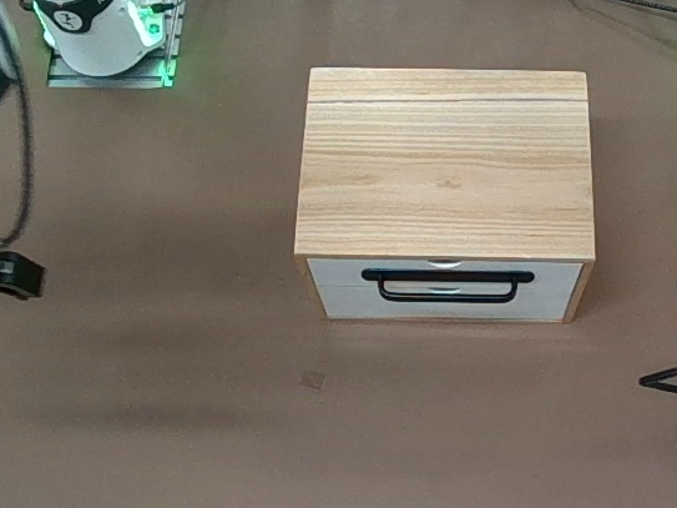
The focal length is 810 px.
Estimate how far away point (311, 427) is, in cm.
108.8
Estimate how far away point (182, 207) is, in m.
1.195
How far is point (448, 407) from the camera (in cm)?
109.9
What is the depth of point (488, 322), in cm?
113.3
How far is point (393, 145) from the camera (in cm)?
97.9
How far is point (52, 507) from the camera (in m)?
1.054
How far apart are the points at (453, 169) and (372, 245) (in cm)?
13.7
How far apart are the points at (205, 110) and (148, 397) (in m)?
0.461
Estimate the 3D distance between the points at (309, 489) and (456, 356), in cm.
26.8
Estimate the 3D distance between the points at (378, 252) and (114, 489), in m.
0.475
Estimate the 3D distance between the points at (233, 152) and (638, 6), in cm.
68.9
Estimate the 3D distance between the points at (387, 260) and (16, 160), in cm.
66.2
